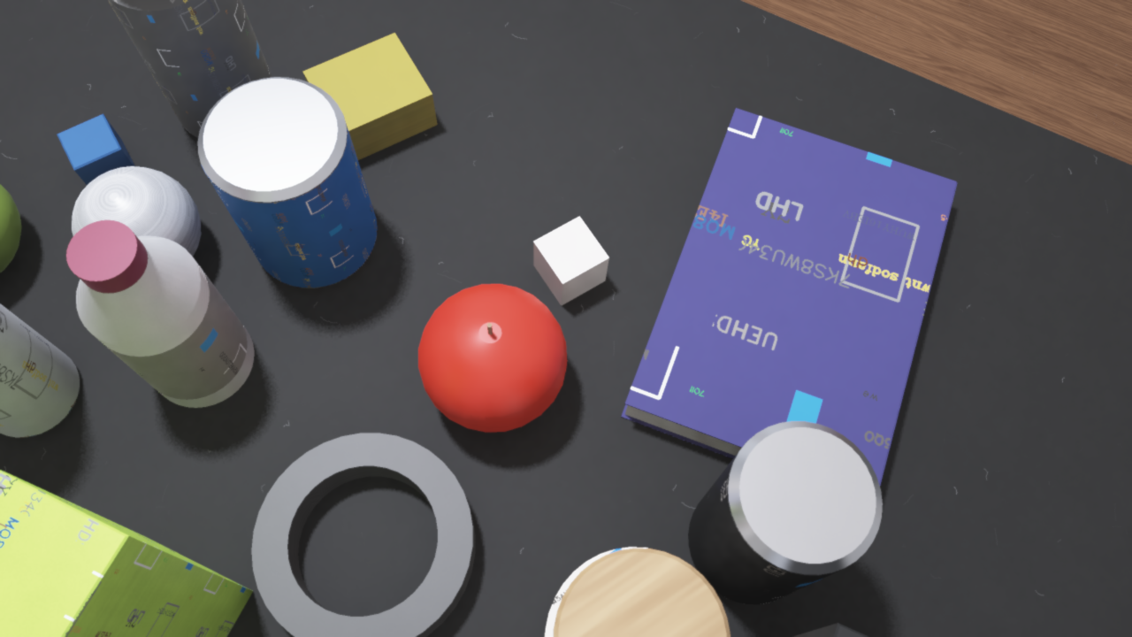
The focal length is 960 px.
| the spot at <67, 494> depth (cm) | 51.4 |
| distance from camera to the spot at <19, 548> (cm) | 34.1 |
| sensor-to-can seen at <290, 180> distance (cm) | 46.7 |
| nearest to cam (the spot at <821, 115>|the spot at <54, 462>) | spot at <54, 462> |
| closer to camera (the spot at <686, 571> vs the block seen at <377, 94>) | spot at <686, 571> |
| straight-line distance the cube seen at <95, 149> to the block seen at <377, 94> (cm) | 16.8 |
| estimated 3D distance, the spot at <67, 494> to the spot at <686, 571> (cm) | 33.7 |
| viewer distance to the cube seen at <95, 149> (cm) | 56.4 |
